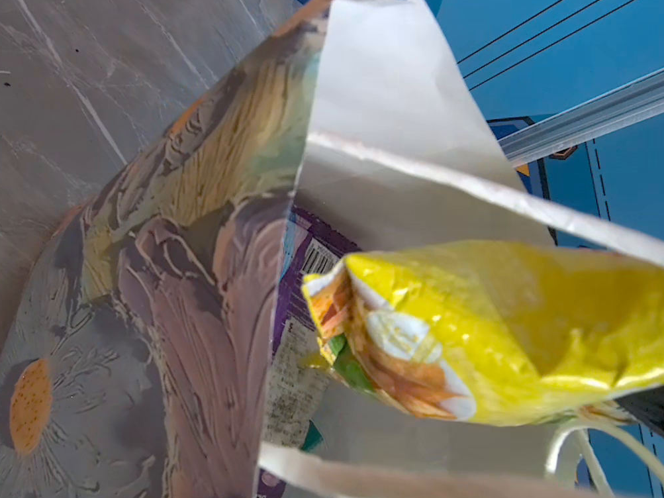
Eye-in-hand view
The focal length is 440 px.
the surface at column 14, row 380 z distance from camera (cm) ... 17.8
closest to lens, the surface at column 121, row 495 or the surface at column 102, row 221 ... surface at column 121, row 495
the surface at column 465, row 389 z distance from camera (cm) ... 13.3
